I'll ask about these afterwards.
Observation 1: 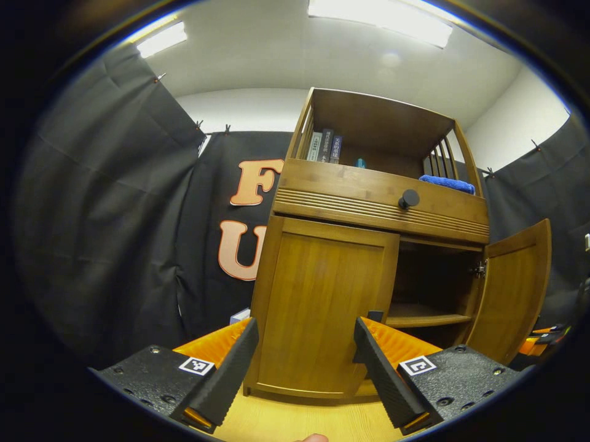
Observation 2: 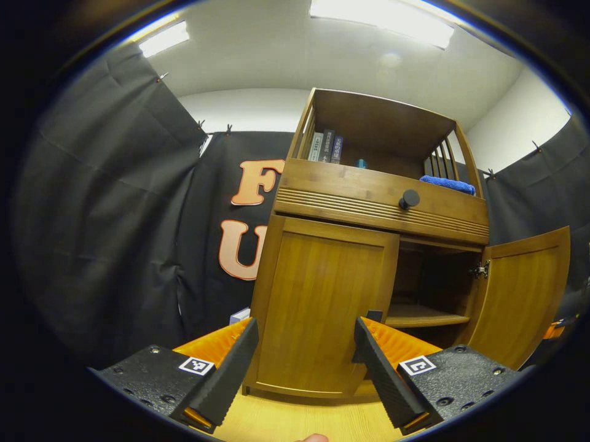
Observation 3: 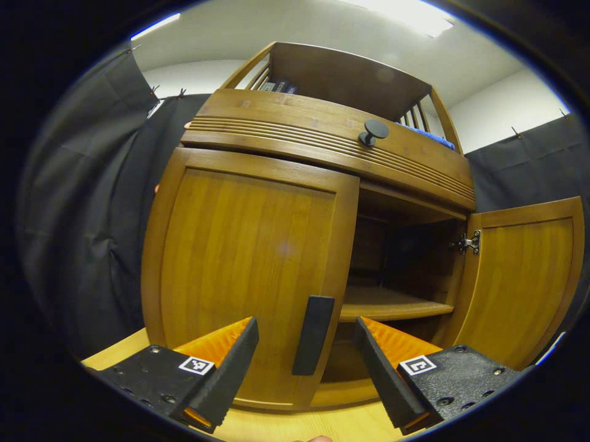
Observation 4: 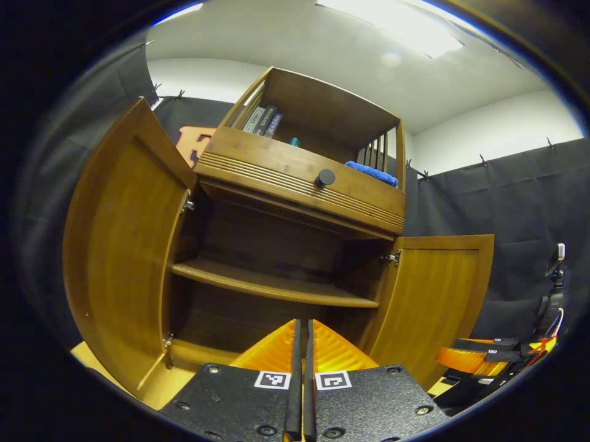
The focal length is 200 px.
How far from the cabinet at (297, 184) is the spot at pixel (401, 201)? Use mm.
Around 251 mm.
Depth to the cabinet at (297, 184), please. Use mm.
About 379 mm from the camera.
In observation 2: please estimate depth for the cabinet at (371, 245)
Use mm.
Roughly 330 mm from the viewpoint.
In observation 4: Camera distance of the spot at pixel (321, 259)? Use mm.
Close to 752 mm.
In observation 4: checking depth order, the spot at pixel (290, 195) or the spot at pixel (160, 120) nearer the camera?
The spot at pixel (290, 195) is closer to the camera.
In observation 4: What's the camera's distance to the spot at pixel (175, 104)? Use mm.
The depth is 760 mm.
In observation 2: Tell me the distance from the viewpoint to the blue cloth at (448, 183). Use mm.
Roughly 362 mm from the viewpoint.
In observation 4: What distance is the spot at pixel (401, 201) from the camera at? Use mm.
418 mm, roughly.
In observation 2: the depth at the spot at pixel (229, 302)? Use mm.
I'd estimate 860 mm.
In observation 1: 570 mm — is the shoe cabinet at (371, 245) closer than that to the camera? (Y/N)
Y
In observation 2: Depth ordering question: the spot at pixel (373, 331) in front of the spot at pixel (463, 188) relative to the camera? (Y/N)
Y
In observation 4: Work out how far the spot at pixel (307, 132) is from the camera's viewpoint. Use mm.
It's about 782 mm away.
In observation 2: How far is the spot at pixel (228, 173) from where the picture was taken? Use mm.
About 960 mm.
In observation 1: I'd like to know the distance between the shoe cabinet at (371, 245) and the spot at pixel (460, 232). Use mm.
Around 212 mm.
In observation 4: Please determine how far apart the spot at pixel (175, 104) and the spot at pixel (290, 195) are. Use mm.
Just about 1035 mm.
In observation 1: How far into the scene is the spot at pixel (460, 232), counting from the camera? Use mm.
Maybe 306 mm.
